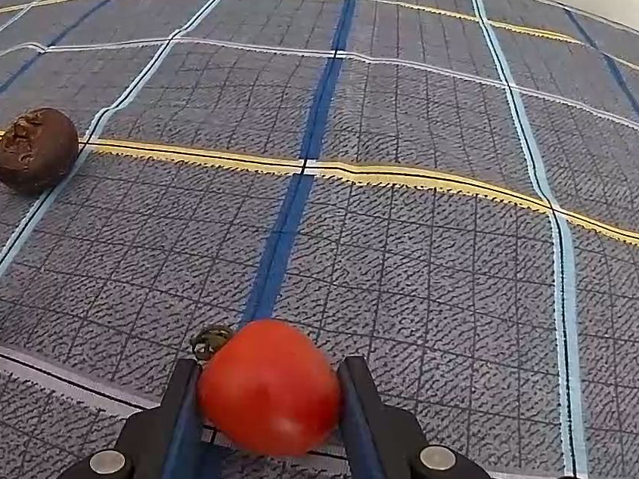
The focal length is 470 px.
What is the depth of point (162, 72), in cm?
24.8
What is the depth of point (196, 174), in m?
0.189
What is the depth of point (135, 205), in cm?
17.9
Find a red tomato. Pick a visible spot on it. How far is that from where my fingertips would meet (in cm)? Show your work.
Where the fingertips would meet: pixel (270, 382), depth ≈ 12.9 cm
Red tomato: pixel (268, 390), depth ≈ 9.9 cm
Ahead = object depth − fingertip depth = 9.9 − 12.9 = -3.0 cm
Right of the fingertips ≈ -0.1 cm
Down from the fingertips ≈ -0.7 cm
Straight-line distance = √(ahead² + right² + down²) = √((-3.0)² + (-0.1)² + (-0.7)²) = 3.1 cm
